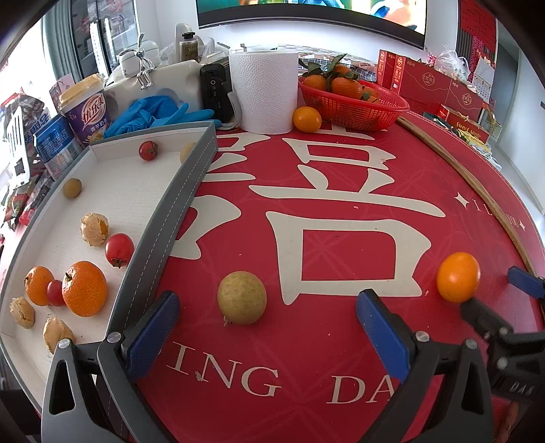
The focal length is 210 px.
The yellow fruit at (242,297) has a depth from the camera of 9.7 centimeters.
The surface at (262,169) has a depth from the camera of 18.6 centimeters.
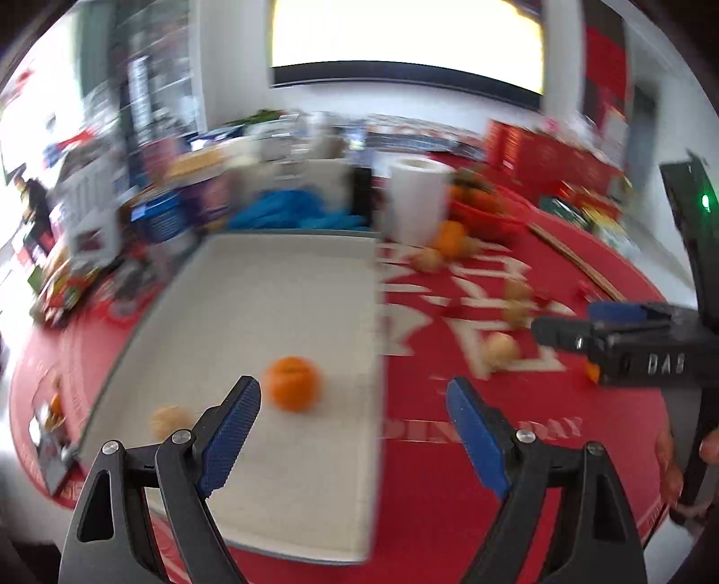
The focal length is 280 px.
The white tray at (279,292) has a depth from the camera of 26.5 centimeters.
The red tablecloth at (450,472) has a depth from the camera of 14.5 centimeters.
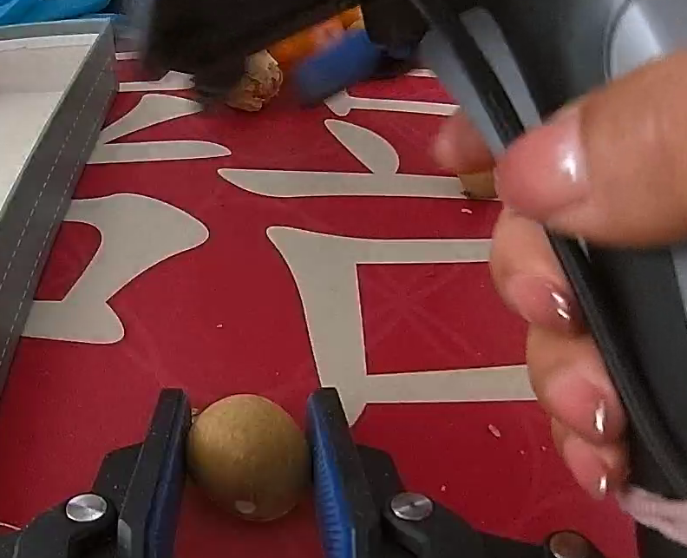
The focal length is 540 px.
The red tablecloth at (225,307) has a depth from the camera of 14.7 centimeters.
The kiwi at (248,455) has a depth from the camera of 10.2 centimeters.
